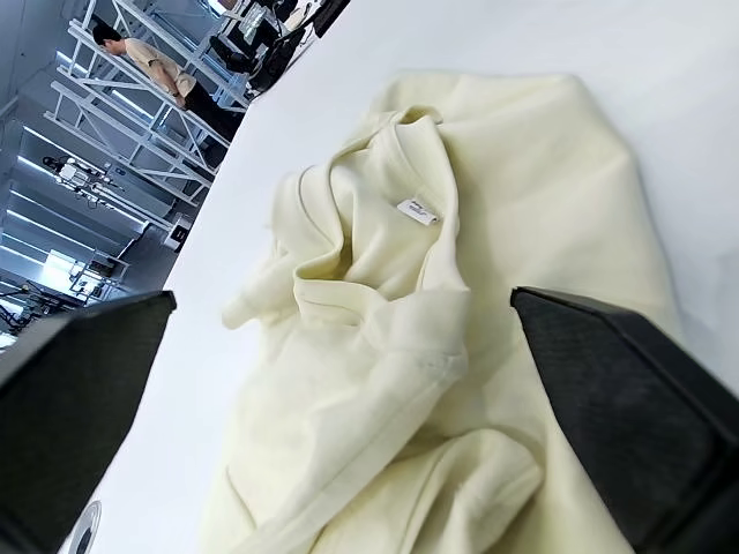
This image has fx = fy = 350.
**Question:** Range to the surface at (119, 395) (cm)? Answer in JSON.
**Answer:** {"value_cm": 7.5}

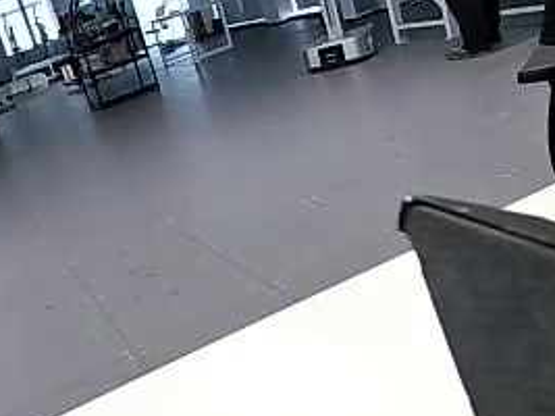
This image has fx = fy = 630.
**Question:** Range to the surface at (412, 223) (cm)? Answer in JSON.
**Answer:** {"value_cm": 10.0}

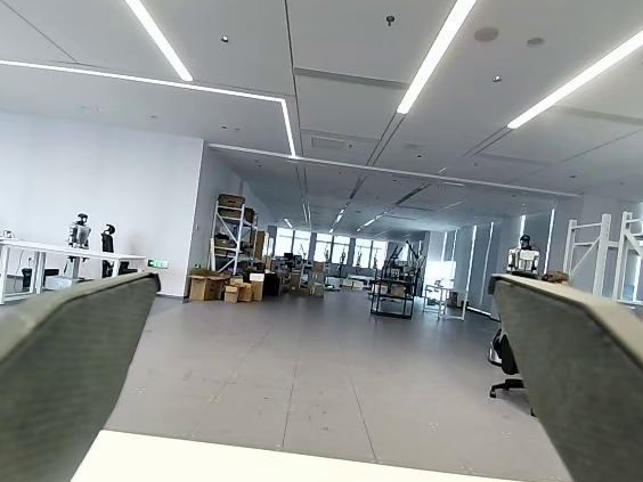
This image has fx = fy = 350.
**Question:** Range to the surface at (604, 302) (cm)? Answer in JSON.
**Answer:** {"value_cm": 5.9}

